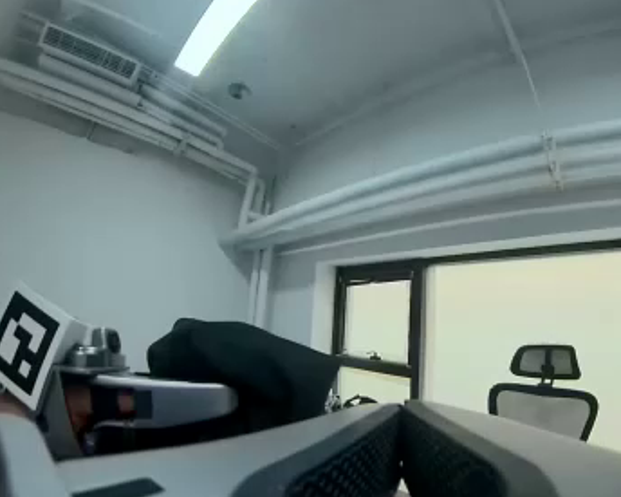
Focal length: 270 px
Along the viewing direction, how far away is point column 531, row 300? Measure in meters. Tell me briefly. That's 1.36m.
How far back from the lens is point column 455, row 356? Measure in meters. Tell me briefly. I'd estimate 1.69m.
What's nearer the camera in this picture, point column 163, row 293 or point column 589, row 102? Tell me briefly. That's point column 589, row 102.
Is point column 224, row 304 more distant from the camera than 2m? yep
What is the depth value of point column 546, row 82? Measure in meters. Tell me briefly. 1.17m from the camera.
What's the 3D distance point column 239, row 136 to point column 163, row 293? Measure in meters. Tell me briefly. Looks like 1.82m.
